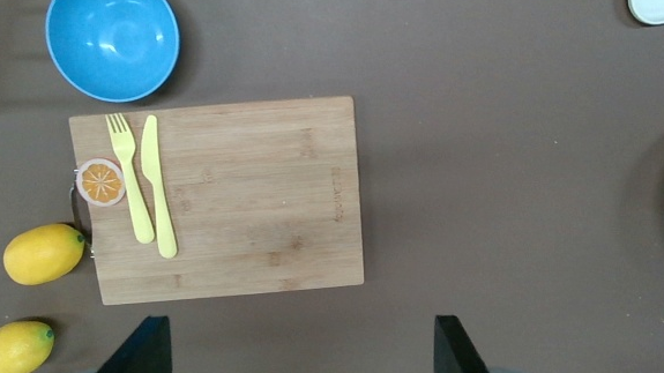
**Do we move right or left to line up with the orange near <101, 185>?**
Left

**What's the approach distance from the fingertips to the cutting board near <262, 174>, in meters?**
0.373 m

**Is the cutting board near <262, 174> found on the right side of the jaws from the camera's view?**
No

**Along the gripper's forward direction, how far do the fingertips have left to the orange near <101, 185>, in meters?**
0.361 m

